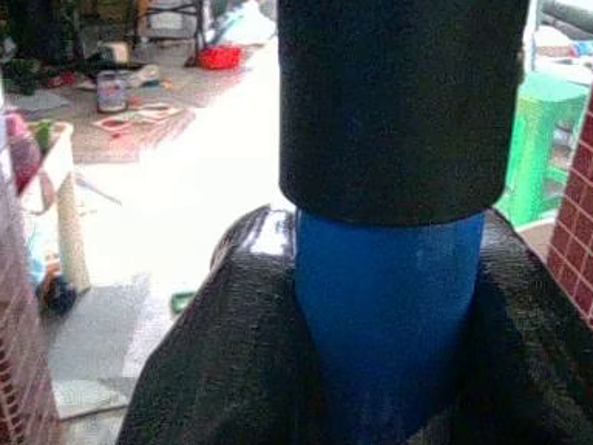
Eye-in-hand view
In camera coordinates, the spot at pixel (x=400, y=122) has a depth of six centimetres.
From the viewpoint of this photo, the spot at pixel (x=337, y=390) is seven centimetres away.
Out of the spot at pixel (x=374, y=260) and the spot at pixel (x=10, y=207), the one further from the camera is the spot at pixel (x=10, y=207).
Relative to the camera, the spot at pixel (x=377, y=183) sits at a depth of six centimetres.
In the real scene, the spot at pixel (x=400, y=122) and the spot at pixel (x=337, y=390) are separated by three centimetres, point to point.
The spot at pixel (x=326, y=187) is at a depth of six centimetres.
